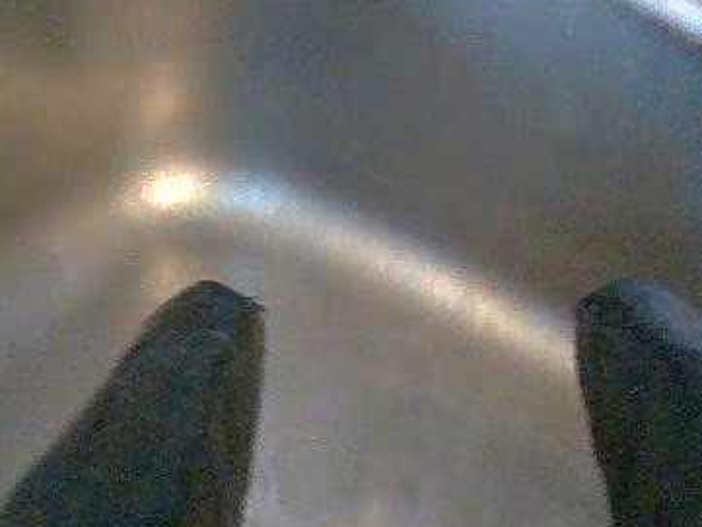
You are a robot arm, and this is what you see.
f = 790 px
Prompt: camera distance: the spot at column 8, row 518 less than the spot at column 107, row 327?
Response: Yes

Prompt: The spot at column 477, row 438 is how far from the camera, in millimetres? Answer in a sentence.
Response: It's about 284 mm away.

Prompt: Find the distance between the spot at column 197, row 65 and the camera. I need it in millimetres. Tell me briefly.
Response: Maybe 287 mm.

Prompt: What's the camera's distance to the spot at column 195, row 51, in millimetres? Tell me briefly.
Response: 282 mm, roughly.

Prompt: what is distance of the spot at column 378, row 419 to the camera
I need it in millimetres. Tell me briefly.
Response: Approximately 285 mm.

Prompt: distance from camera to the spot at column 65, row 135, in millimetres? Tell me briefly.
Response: 280 mm or so.

